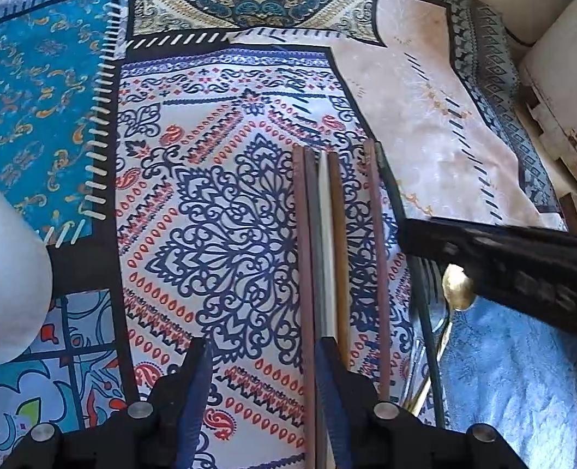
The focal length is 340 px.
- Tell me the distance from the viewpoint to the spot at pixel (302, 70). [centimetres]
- 24.2 centimeters
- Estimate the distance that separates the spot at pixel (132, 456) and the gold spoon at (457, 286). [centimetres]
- 19.6 centimeters
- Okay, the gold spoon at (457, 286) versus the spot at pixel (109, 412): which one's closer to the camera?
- the spot at pixel (109, 412)
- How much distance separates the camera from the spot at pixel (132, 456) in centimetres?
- 5.6 centimeters
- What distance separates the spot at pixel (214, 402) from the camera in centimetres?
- 14.1 centimeters
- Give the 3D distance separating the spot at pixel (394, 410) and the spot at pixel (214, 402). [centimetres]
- 10.0 centimeters
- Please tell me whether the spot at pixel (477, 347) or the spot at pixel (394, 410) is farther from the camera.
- the spot at pixel (477, 347)
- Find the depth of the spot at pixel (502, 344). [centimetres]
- 19.3 centimeters
